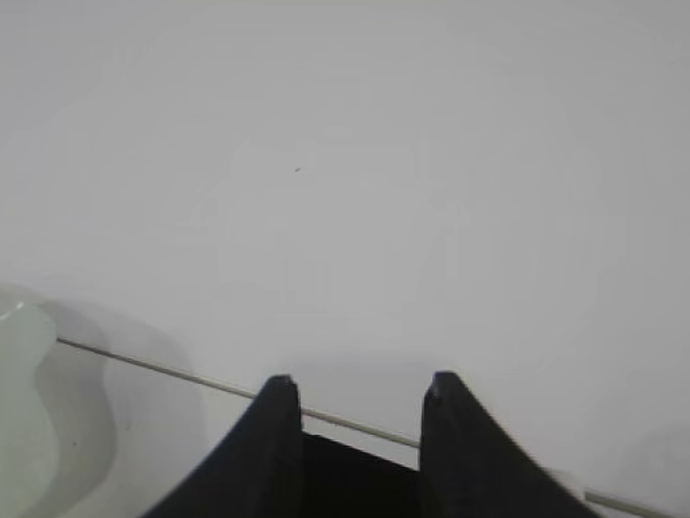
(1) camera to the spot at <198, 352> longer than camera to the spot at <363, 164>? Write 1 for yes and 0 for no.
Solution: 0
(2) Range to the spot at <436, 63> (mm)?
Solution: approx. 513 millimeters
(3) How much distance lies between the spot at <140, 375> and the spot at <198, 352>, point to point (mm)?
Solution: approx. 29 millimeters
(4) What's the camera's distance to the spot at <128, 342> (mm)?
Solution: approx. 344 millimeters
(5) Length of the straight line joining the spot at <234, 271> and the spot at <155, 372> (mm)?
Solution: approx. 72 millimeters
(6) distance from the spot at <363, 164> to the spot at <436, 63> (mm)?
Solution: approx. 137 millimeters
